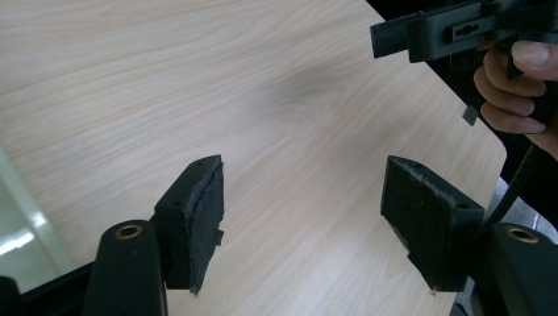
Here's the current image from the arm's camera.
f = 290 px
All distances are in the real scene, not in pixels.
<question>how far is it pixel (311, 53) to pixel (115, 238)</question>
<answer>13.5 in</answer>
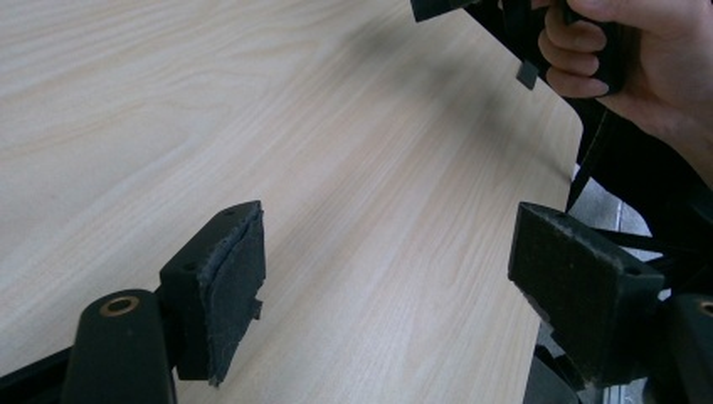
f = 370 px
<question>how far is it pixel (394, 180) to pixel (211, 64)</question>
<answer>5.1 in</answer>
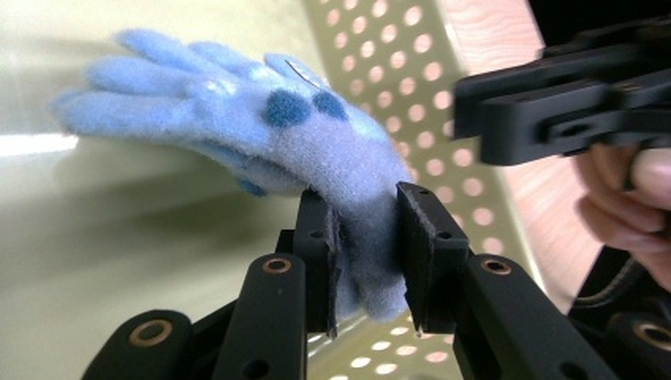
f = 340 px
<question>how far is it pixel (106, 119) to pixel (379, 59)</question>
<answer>5.4 in</answer>
